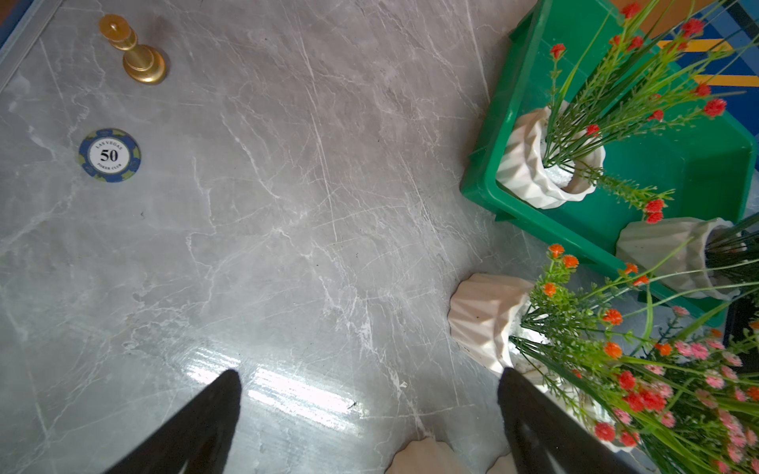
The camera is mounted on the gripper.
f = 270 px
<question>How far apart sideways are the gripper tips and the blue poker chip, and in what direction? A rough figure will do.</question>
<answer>21 cm left</answer>
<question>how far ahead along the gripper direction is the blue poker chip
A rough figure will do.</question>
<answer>approximately 16 cm</answer>
